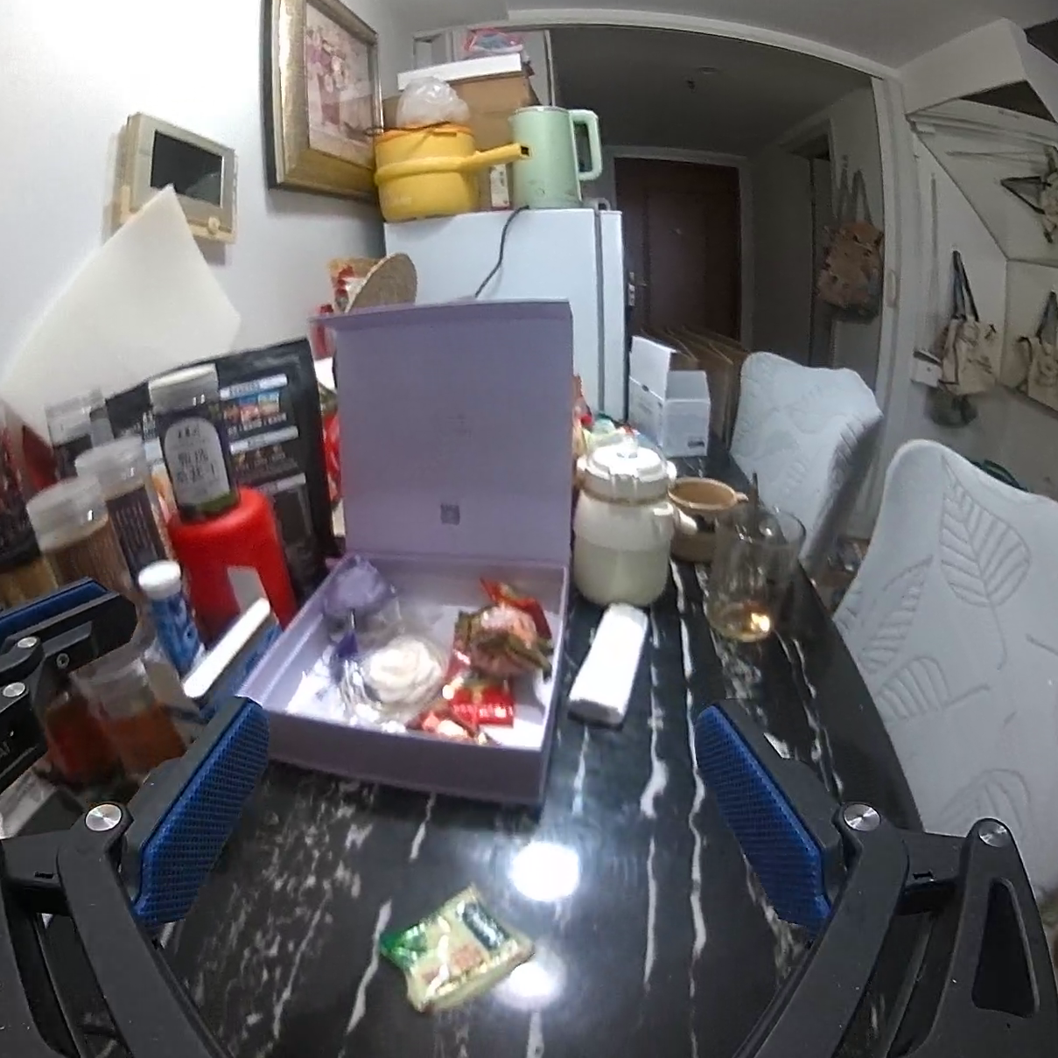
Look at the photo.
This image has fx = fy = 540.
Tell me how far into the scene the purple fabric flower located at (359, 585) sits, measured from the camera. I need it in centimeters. From where the picture was taken, the purple fabric flower located at (359, 585) is about 47.3 centimeters away.
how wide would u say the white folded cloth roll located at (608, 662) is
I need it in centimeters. The real-world width of the white folded cloth roll located at (608, 662) is close to 4.3 centimeters.
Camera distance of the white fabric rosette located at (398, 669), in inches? Relative to the camera, the white fabric rosette located at (398, 669) sits at a depth of 16.4 inches.
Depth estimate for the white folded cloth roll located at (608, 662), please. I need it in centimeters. In this image, the depth of the white folded cloth roll located at (608, 662) is roughly 41.8 centimeters.
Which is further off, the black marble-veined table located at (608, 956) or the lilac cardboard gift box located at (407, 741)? Comparing the black marble-veined table located at (608, 956) with the lilac cardboard gift box located at (407, 741), the object at greater depth is the lilac cardboard gift box.
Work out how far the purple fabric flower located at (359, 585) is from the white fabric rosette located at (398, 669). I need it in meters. The estimated distance from the white fabric rosette located at (398, 669) to the purple fabric flower located at (359, 585) is 0.094 meters.
